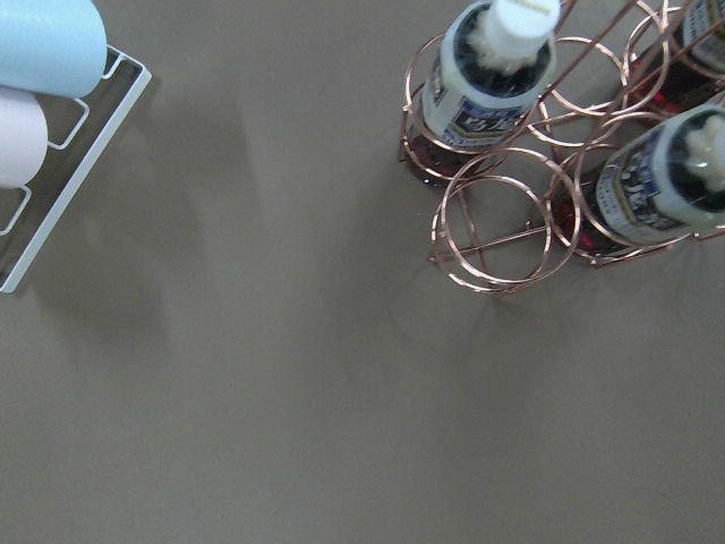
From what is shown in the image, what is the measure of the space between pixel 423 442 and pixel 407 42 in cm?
34.5

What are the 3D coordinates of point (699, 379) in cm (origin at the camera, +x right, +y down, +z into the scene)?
(27.0, 8.4, 42.2)

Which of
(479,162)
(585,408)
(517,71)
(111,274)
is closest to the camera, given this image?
(517,71)

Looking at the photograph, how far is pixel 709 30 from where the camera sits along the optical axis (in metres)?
0.328

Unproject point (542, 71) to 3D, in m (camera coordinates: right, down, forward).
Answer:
(0.093, -0.105, 0.273)

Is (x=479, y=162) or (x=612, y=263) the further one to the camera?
(x=612, y=263)

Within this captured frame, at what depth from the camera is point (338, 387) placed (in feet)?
1.417

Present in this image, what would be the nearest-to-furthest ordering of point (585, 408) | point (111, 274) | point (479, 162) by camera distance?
point (479, 162), point (585, 408), point (111, 274)

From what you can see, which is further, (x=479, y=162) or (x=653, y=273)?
(x=653, y=273)

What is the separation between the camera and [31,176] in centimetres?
38.0

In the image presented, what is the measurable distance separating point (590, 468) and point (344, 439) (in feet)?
0.642

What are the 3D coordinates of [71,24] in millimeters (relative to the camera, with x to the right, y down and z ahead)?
(-196, -169, 354)

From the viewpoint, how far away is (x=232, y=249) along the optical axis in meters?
0.452

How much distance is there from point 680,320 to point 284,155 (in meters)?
0.357

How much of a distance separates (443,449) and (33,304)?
0.368 metres

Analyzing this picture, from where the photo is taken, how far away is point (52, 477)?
0.431 metres

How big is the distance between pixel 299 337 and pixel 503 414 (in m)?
0.177

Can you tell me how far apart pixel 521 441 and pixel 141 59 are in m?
0.469

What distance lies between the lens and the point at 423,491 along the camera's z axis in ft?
1.372

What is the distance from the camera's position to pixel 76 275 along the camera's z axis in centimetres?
45.4

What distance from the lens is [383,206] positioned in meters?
0.451

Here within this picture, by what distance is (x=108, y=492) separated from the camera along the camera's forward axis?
0.428m
